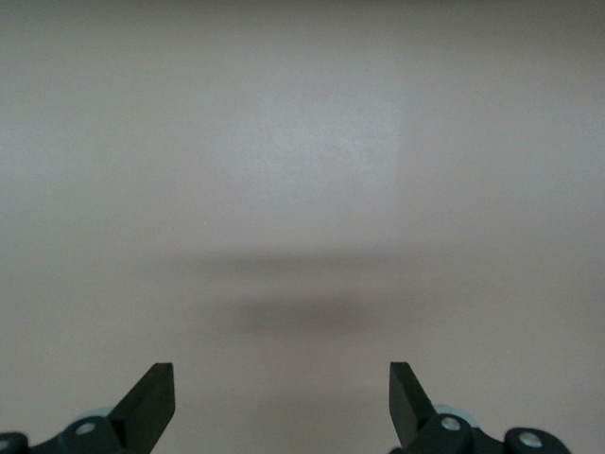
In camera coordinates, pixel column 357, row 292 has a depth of 53.3 centimeters.
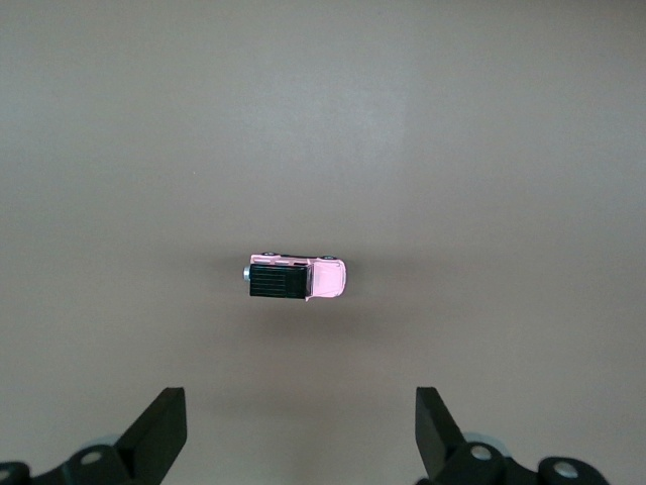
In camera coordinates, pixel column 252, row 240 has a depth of 53.4 centimeters.
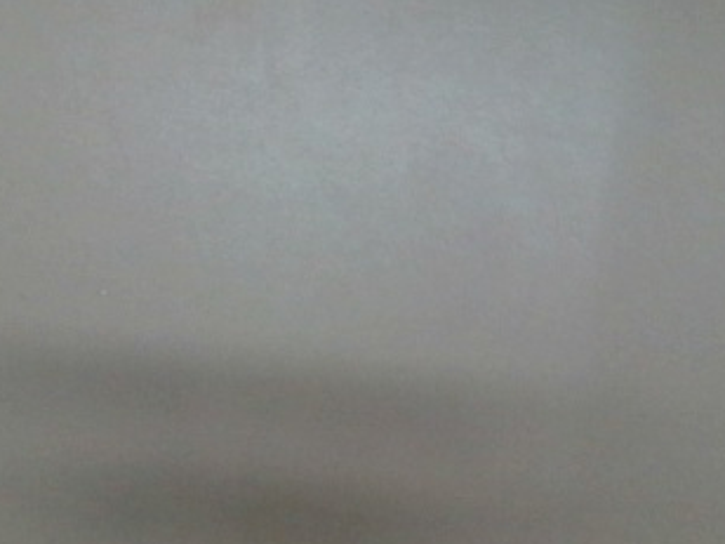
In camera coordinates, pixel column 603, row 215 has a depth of 52.0 centimeters.
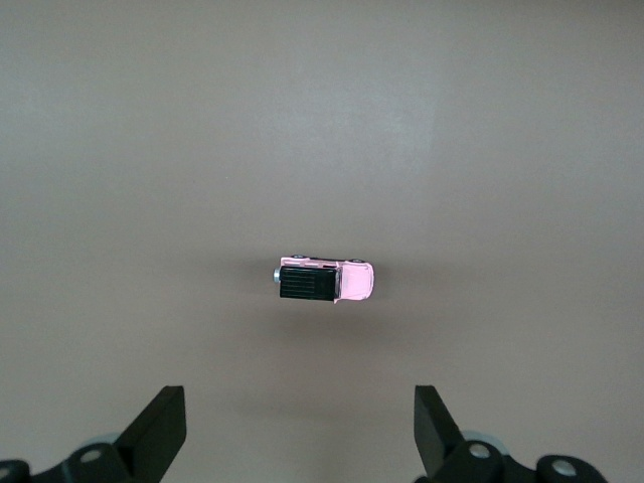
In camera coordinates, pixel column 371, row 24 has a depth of 49.4 centimeters.
